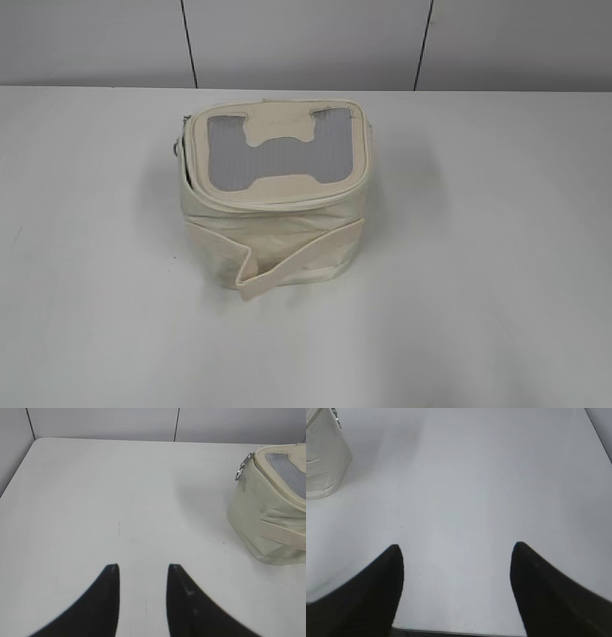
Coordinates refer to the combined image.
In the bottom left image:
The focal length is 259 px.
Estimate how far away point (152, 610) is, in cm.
37.2
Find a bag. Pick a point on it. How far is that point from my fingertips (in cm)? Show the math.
Where the fingertips would meet: pixel (143, 587), depth ≈ 12.0 cm
Bag: pixel (268, 509), depth ≈ 38.1 cm
Ahead = object depth − fingertip depth = 38.1 − 12.0 = 26.1 cm
Right of the fingertips ≈ 18.9 cm
Down from the fingertips ≈ -3.7 cm
Distance = √(ahead² + right² + down²) = √(26.1² + 18.9² + (-3.7)²) = 32.4 cm
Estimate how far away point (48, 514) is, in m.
0.506
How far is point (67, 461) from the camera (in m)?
0.639
